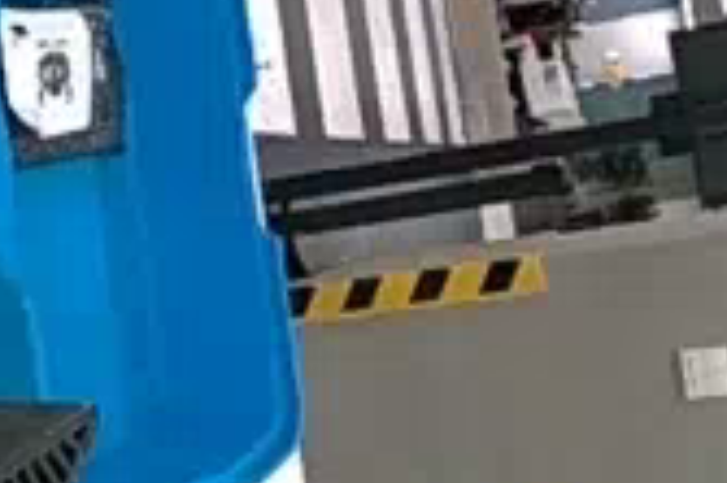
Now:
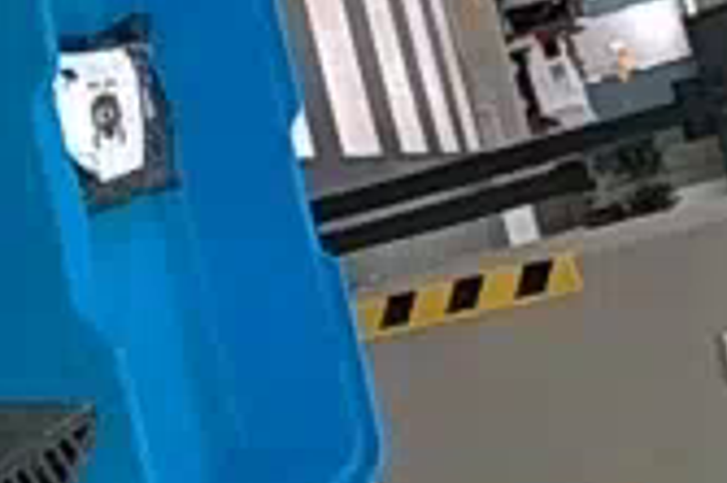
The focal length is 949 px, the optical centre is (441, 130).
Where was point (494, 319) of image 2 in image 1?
[455, 312]
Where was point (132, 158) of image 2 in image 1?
[77, 118]
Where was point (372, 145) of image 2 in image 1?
[355, 128]
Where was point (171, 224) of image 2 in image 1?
[113, 187]
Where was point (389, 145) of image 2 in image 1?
[373, 130]
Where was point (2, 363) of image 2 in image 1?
out of view
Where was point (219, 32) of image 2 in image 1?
[183, 4]
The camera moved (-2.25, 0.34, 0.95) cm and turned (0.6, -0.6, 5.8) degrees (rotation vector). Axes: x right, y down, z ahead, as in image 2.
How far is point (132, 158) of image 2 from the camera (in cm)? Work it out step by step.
In image 1: (77, 118)
Lens distortion: small
Without the rotation = (77, 118) rotated by (-0.6, 0.6, -5.8) degrees = (89, 164)
Shift in x = 89 − 132 = -43 px
Pixels from centre = 89 − 441 = -352 px
Depth = (focal length × move right − pixels from centre × move ahead) / shift = (949 × (-2.25) − (-352) × 0.95) / (-43) = (-2135.25 − (-334.4)) / (-43) = -1800.85 / (-43) = 41.9 cm
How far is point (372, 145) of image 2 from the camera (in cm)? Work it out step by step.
In image 1: (355, 128)
Lens distortion: small
Without the rotation = (355, 128) rotated by (-0.6, 0.6, -5.8) degrees = (366, 146)
Shift in x = 366 − 372 = -6 px, too small to triangulate
Estimated depth ≈ 399.5 cm
